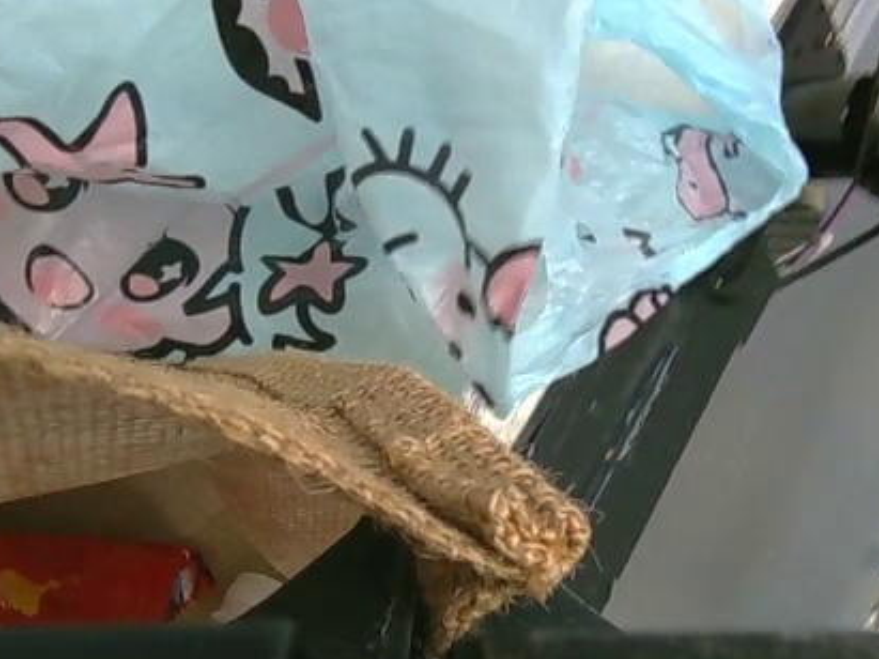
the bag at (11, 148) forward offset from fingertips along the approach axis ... 7.0 centimeters
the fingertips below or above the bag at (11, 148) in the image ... below
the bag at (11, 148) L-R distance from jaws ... left by 9.1 centimeters
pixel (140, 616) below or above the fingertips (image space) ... below
